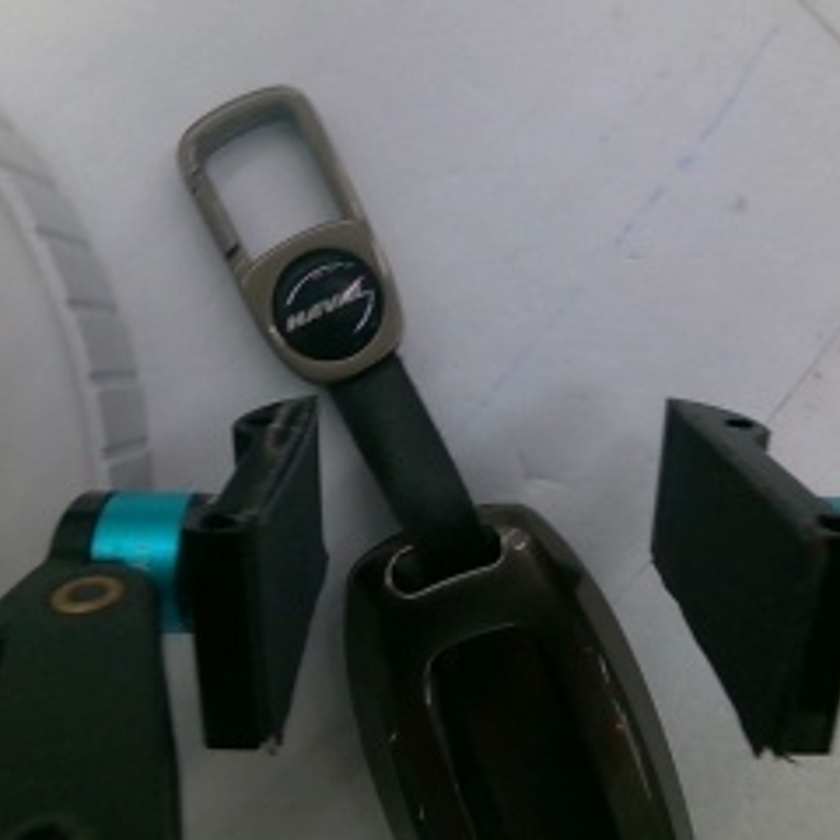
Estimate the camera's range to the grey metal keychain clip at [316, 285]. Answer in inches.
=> 4.1 in
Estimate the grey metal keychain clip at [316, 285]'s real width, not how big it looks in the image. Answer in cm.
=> 2.0 cm
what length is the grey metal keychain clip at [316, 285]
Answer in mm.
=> 42 mm
